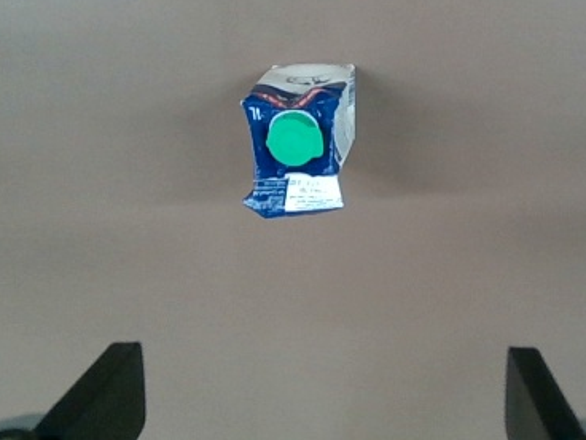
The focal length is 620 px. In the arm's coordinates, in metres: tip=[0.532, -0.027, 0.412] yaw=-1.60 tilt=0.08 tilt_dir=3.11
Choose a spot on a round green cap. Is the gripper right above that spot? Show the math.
Round green cap: pixel (295, 142)
Spot straight below the gripper: (354, 127)
Offset right in the image ≈ -0.032 m
Offset up in the image ≈ 0.016 m (as if seen from straight overhead; perspective puts the point's pixel below the landing spot)
Image right, in the arm's axes = (cos(yaw), sin(yaw)) = (cos(-1.60), sin(-1.60)) = (-0.029, -1.000)
Image up, in the arm's axes = (-sin(yaw), cos(yaw)) = (1.000, -0.029)
Move = offset right × image right + offset up × image up = -0.032 × (-0.029, -1.000) + 0.016 × (1.000, -0.029) = (0.017, 0.032) m
Goal = tip + move = (0.532, -0.027) + (0.017, 0.032) = (0.549, 0.005) m
Distance to move = √(0.017² + 0.032²) = 0.036 m
Lined up (within 0.02 m)? 0.036 ≥ 0.02, so no
